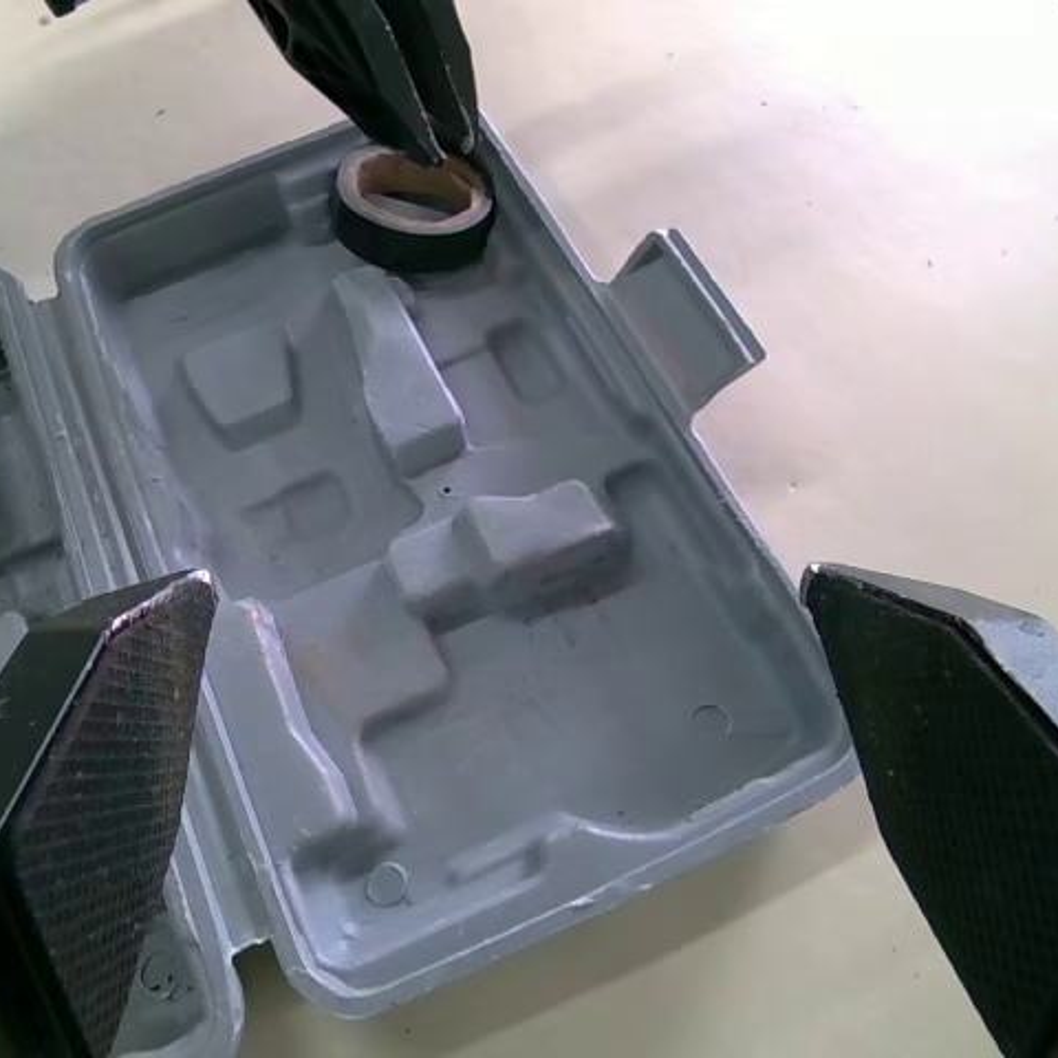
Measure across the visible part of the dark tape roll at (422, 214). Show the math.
Actual size ≈ 4.0 cm
Edge pixels: (334, 202), (491, 224)
Apparent size = √((491 − 334)² + (224 − 202)²) = 159 px
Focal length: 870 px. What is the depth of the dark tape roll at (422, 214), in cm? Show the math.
Distance = focal length × actual size / apparent size = 870 × 4.0 / 159 = 21.9 cm
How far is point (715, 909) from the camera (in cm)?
16.6
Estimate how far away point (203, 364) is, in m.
0.22
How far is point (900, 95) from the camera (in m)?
0.25
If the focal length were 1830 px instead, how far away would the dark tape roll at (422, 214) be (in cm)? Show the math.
Distance = focal length × actual size / apparent size = 1830 × 4.0 / 159 = 46.0 cm
